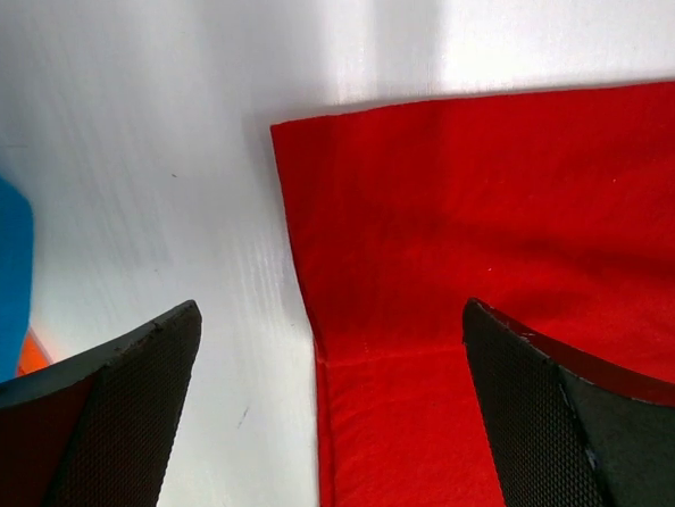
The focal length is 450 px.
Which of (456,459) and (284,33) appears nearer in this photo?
(284,33)

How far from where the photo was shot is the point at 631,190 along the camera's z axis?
0.177 m

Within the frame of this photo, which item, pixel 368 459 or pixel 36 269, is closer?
pixel 36 269

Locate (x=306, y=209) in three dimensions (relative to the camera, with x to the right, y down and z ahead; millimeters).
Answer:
(-11, -16, 160)

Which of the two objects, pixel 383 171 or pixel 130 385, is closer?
pixel 130 385

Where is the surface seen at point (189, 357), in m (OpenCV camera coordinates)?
(-0.045, 0.031, 0.134)

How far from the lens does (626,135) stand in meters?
0.166

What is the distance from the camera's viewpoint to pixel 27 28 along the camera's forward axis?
0.125 m

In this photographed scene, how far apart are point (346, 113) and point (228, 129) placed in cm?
3.9

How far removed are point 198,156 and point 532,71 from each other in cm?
11.7

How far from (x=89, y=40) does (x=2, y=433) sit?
0.374ft

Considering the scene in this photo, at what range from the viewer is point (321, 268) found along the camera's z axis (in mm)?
172

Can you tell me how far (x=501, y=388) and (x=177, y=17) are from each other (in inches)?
5.37

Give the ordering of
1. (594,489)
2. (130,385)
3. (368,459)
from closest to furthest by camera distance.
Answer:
(594,489) < (130,385) < (368,459)

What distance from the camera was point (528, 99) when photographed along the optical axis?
0.154 metres

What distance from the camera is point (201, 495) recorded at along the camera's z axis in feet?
0.753

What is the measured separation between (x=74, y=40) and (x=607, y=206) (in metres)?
0.197

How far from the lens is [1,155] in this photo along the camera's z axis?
13.9 cm

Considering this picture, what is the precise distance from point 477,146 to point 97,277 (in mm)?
148

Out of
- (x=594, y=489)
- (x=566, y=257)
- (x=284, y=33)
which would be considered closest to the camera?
(x=594, y=489)

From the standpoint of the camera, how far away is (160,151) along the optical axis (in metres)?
0.145

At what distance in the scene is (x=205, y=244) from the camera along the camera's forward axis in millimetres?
163

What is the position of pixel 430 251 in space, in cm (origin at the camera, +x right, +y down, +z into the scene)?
(3.6, -0.1, 17.5)
